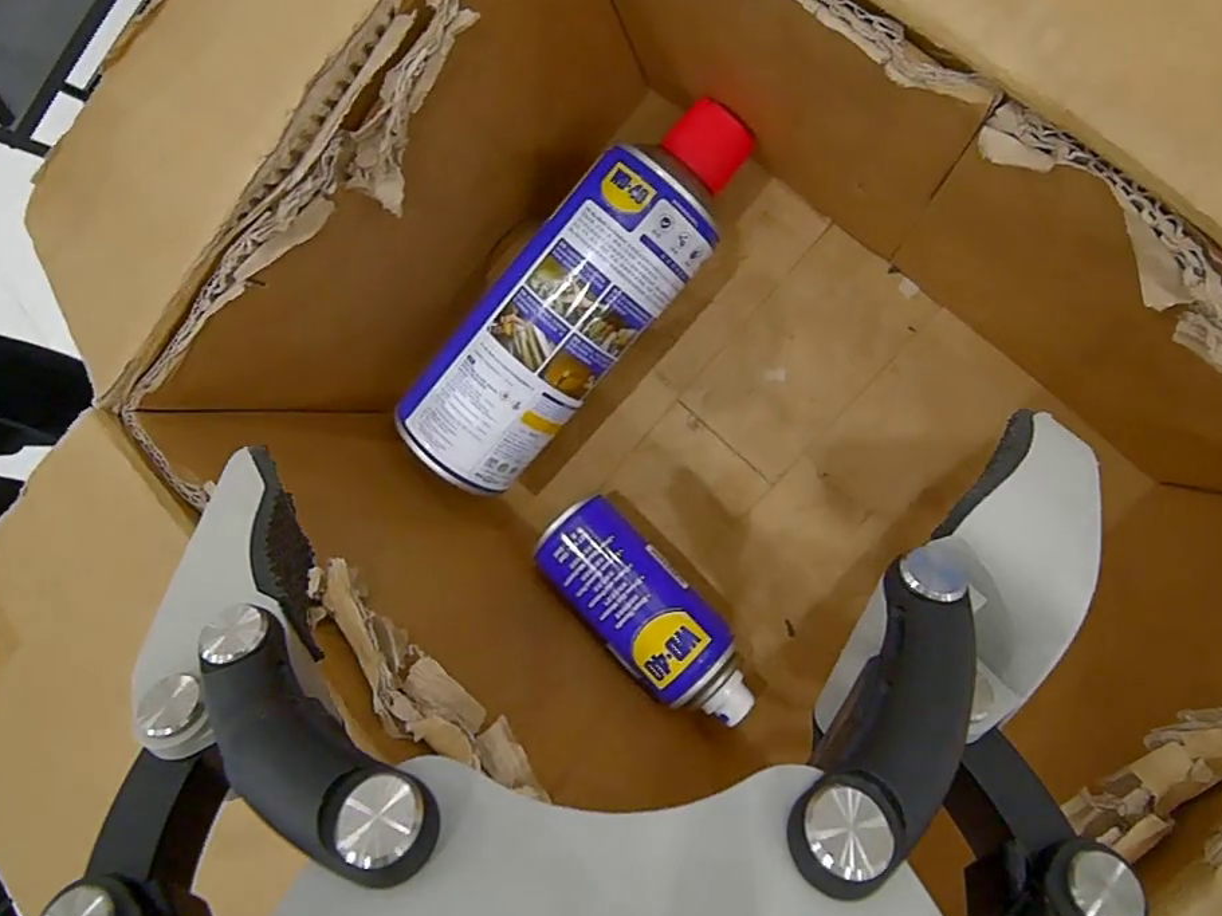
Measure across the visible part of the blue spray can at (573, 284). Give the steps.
True size ≈ 6.0 cm
Edge pixels: (527, 245), (635, 337)
Size in pixels = √((635 − 527)² + (337 − 245)²) = 142 px
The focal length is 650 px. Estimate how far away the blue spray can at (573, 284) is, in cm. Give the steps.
Depth = focal length × true size / size in pixels = 650 × 6.0 / 142 = 27.5 cm
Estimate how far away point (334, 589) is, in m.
0.21
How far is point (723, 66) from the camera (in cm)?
22.8
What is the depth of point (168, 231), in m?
0.21
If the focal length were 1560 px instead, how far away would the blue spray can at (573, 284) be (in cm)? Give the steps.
Depth = focal length × true size / size in pixels = 1560 × 6.0 / 142 = 65.9 cm
